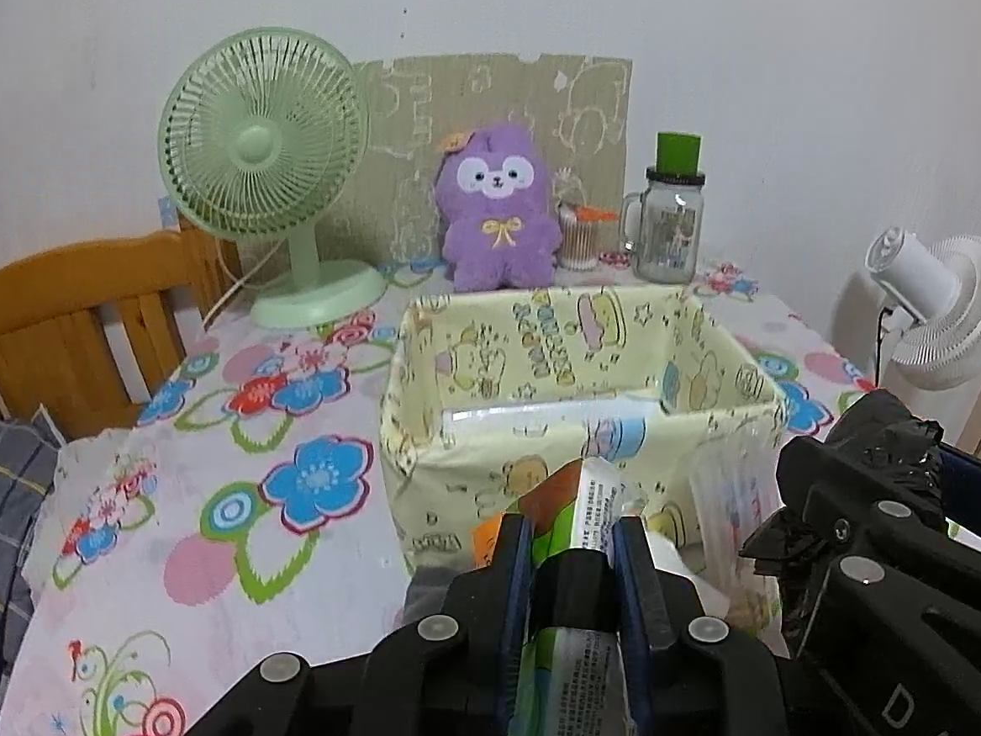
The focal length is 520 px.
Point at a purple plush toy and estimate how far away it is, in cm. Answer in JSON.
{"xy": [498, 204], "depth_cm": 55.7}
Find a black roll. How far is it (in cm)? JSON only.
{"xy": [889, 427], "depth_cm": 12.3}
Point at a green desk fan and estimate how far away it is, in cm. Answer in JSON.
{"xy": [267, 162], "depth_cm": 37.6}
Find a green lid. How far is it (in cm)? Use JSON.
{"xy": [678, 155], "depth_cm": 54.4}
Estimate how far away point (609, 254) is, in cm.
70.7
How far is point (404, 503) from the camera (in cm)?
21.8
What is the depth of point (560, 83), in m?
0.59
